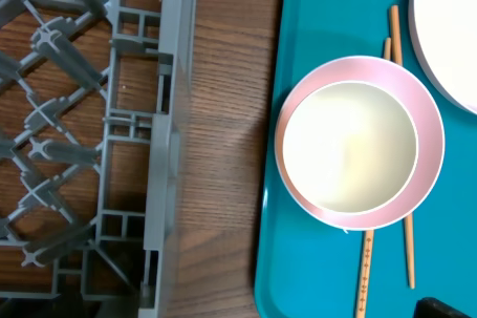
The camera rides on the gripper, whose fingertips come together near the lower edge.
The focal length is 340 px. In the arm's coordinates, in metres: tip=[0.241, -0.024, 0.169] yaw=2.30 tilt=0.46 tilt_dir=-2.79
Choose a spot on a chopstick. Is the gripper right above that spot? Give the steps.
Chopstick: pixel (412, 282)
Going straight down, the gripper lands at: (209, 225)
Error right in the picture ≈ 0.177 m
Error up in the picture ≈ -0.053 m
Picture right, in the arm's axes = (cos(yaw), sin(yaw)) = (cos(2.30), sin(2.30)) = (-0.666, 0.746)
Picture up, in the arm's axes = (-sin(yaw), cos(yaw)) = (-0.746, -0.666)
Move = error right × picture right + error up × picture up = 0.177 × (-0.666, 0.746) + (-0.053) × (-0.746, -0.666) = (-0.078, 0.167) m
Goal = tip + move = (0.241, -0.024) + (-0.078, 0.167) = (0.163, 0.143) m
Distance to move = √((-0.078)² + 0.167²) = 0.184 m
Lined up (within 0.02 m)? 0.184 ≥ 0.02, so no
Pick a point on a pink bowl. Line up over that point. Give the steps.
Pink bowl: pixel (370, 69)
Going straight down, the gripper lands at: (209, 225)
Error right in the picture ≈ 0.106 m
Error up in the picture ≈ 0.112 m
Picture right, in the arm's axes = (cos(yaw), sin(yaw)) = (cos(2.30), sin(2.30)) = (-0.666, 0.746)
Picture up, in the arm's axes = (-sin(yaw), cos(yaw)) = (-0.746, -0.666)
Move = error right × picture right + error up × picture up = 0.106 × (-0.666, 0.746) + 0.112 × (-0.746, -0.666) = (-0.154, 0.004) m
Goal = tip + move = (0.241, -0.024) + (-0.154, 0.004) = (0.087, -0.020) m
Distance to move = √((-0.154)² + 0.004²) = 0.154 m
Lined up to begin with (within 0.02 m)? 0.154 ≥ 0.02, so no
